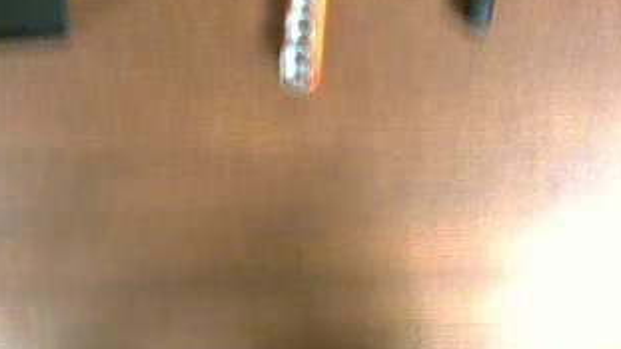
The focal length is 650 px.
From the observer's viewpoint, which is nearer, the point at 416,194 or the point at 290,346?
the point at 416,194

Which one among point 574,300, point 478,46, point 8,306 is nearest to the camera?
point 478,46

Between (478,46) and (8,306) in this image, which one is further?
(8,306)

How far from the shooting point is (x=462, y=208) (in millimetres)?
320

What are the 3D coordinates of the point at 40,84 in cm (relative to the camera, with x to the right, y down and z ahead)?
(-13.9, -4.6, 32.5)

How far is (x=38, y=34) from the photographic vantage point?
286 mm

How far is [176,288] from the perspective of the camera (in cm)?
34.2

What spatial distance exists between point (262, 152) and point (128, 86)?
7.6 centimetres

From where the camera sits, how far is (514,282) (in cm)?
32.5

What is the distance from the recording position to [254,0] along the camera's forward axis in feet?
1.01

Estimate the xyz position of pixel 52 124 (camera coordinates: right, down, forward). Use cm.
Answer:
(-13.4, -2.6, 32.9)

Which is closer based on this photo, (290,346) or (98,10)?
(98,10)

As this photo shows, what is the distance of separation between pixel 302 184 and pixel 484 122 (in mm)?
92

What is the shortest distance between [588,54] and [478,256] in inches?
4.21

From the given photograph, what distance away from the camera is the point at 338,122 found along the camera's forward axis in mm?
316

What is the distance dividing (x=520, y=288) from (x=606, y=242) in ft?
0.15

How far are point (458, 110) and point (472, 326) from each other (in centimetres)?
10.9

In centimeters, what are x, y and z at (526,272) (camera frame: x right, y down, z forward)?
(10.4, 4.7, 32.3)

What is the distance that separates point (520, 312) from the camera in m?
0.33

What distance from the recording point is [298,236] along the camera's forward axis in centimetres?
33.0

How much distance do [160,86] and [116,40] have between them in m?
0.03

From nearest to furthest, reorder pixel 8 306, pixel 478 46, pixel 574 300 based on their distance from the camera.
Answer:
pixel 478 46 < pixel 574 300 < pixel 8 306

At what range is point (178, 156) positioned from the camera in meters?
0.33
